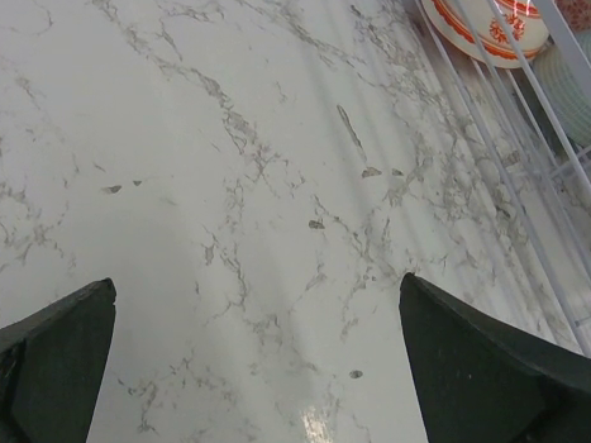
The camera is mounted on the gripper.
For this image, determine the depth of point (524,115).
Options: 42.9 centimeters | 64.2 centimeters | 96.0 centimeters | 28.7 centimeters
42.9 centimeters
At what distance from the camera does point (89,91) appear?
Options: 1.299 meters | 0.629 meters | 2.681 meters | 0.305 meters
0.305 meters
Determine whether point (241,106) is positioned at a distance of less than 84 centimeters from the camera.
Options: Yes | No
Yes
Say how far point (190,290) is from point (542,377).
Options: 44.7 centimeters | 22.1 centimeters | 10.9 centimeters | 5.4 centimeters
22.1 centimeters
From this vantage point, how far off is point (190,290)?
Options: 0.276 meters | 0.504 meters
0.276 meters
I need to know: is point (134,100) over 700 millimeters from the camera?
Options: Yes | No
No
